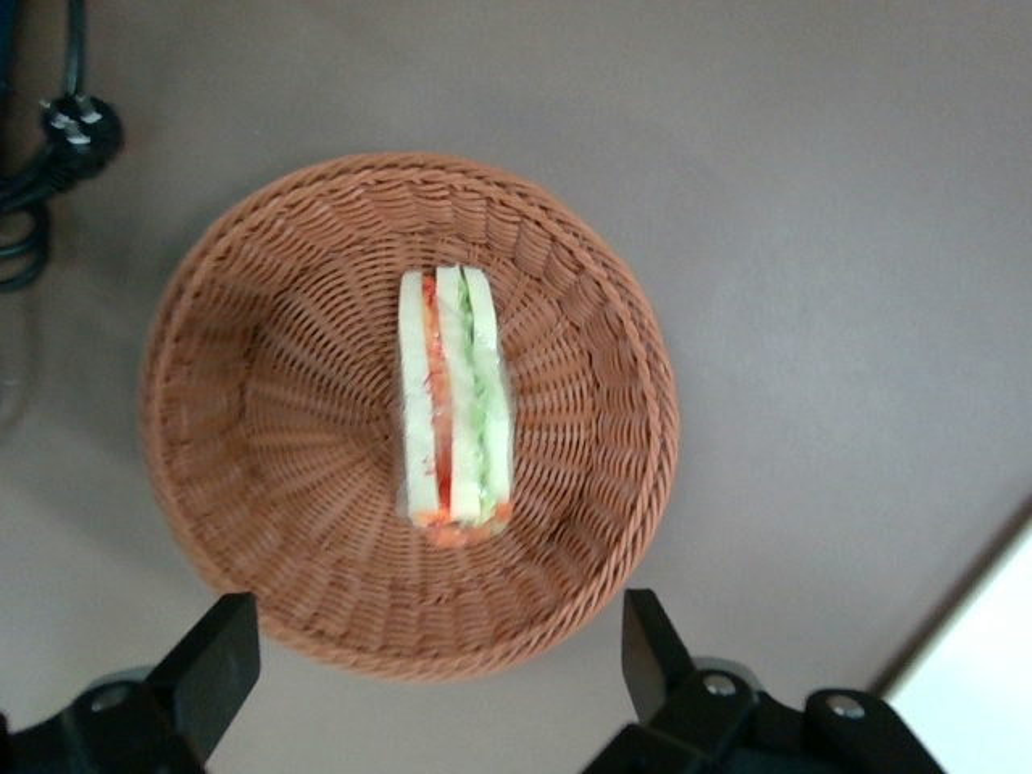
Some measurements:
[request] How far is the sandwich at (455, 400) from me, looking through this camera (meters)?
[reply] 0.303
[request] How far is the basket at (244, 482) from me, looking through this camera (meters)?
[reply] 0.371
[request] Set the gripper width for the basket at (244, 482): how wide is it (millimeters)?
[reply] 289
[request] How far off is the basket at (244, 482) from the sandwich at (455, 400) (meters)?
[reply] 0.157
